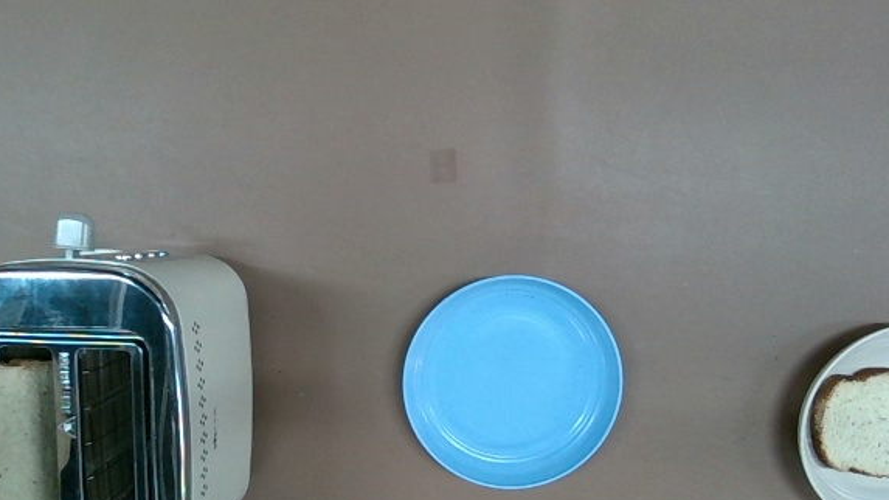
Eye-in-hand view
Can you estimate how wide the blue plate actually is?
a) 20.0 cm
b) 7.0 cm
c) 11.8 cm
d) 4.2 cm
a)
How far away does the toaster sit from the point where this was shot?
a) 6.6 cm
b) 21.3 cm
c) 38.0 cm
d) 11.9 cm
c)
